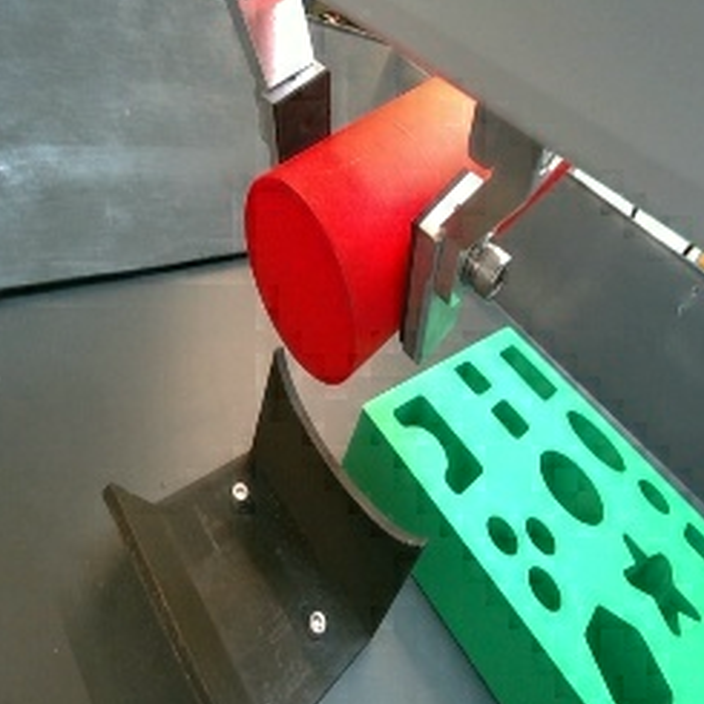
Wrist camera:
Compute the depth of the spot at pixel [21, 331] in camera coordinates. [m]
0.301 m
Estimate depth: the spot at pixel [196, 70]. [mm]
431 mm
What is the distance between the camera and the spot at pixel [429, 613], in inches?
11.3 in
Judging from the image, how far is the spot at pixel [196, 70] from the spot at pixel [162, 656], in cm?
38.8 cm
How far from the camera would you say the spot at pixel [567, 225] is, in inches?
22.2 in
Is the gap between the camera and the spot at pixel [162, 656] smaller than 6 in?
Nope
